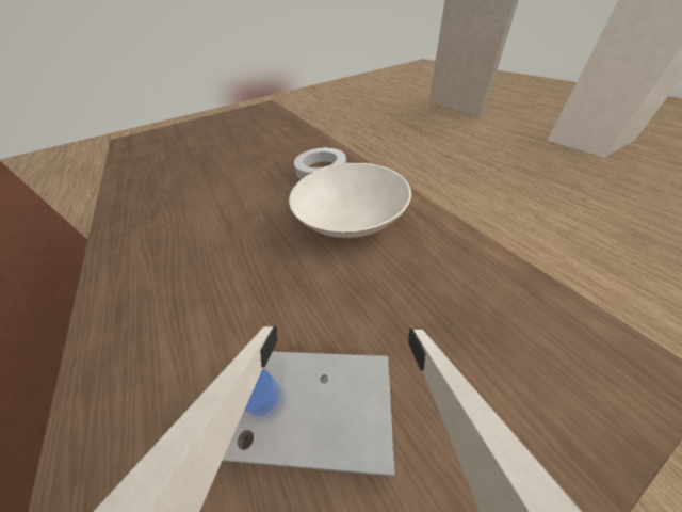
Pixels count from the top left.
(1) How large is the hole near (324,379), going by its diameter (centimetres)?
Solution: 0.8
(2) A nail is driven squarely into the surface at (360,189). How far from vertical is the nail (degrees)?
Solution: 32
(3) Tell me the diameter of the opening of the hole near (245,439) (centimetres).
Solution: 1.4
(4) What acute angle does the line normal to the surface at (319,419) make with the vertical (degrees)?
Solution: 0
